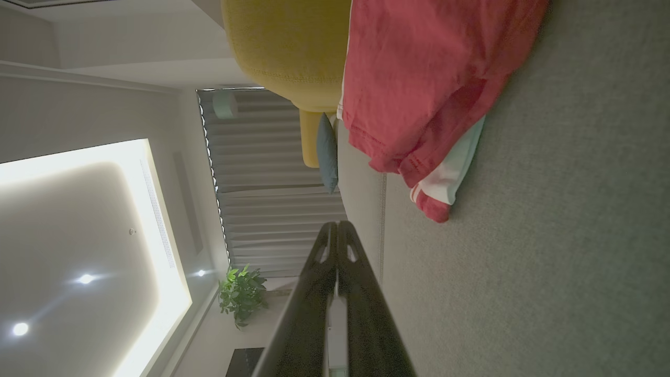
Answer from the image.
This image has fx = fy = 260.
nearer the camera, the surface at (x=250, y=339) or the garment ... the garment
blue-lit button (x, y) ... blue-lit button not found
